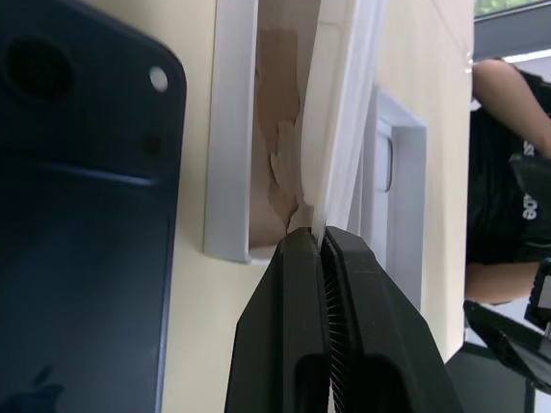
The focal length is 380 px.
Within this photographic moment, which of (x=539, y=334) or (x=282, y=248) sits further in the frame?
(x=539, y=334)

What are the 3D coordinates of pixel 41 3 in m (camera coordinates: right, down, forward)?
(-0.055, -0.048, 0.089)

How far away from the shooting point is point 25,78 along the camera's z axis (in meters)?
0.09

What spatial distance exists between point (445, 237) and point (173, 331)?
0.39m

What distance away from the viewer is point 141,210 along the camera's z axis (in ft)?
0.39

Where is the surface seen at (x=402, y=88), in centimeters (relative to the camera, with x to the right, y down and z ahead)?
(10.3, -9.6, 30.4)

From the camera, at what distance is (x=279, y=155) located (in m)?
0.17

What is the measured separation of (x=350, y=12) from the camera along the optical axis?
0.281 ft

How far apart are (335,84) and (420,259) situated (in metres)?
0.24

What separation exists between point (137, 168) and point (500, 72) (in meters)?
0.90

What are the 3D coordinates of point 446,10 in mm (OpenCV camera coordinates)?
(185, -213, 401)

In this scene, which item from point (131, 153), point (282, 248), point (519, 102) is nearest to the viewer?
point (282, 248)

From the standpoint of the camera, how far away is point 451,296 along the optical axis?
0.49 metres

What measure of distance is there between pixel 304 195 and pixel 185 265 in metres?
0.05

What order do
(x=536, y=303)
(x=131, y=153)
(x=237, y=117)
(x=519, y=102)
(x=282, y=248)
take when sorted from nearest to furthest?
(x=282, y=248), (x=131, y=153), (x=237, y=117), (x=536, y=303), (x=519, y=102)

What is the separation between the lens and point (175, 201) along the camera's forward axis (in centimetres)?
12.9

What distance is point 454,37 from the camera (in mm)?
437

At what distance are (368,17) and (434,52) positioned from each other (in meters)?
0.34

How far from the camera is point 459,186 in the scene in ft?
1.71

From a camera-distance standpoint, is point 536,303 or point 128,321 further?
point 536,303

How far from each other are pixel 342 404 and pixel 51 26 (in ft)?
0.34

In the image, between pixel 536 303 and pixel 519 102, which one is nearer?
pixel 536 303

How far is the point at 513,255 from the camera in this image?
0.82 metres
